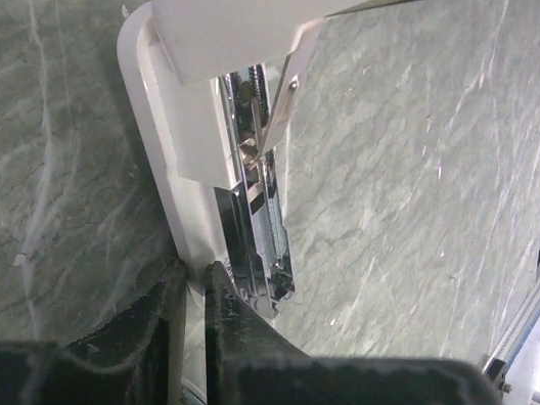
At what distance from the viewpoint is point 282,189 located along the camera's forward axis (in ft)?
0.615

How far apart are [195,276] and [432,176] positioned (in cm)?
20.5

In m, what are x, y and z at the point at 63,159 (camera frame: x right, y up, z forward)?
(-0.056, 0.012, 0.115)

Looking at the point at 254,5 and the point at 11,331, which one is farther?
the point at 11,331

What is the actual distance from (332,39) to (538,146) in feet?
1.182

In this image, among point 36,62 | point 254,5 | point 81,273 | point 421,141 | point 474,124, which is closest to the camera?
point 254,5

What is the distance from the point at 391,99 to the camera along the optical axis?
239mm

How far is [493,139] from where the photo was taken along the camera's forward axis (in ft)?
1.203

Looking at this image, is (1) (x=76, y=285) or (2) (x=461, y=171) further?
(2) (x=461, y=171)

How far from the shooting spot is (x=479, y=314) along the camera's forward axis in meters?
0.441

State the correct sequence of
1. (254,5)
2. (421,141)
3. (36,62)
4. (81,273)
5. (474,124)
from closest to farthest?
(254,5) < (36,62) < (81,273) < (421,141) < (474,124)

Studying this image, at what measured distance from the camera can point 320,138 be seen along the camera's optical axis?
200 millimetres

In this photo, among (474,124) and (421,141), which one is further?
(474,124)

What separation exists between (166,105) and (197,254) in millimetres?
48

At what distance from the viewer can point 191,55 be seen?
3.71 inches

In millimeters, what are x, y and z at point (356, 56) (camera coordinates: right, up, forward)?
(38, 66, 208)

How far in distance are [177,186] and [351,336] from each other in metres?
0.175

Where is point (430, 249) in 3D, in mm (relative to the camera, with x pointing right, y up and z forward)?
(108, -32, 317)

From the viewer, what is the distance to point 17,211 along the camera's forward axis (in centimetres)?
10.8

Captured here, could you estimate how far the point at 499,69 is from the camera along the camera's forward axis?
345mm

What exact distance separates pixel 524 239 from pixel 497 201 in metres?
0.131

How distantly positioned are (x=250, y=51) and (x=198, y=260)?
71mm

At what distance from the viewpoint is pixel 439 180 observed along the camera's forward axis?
30.5cm
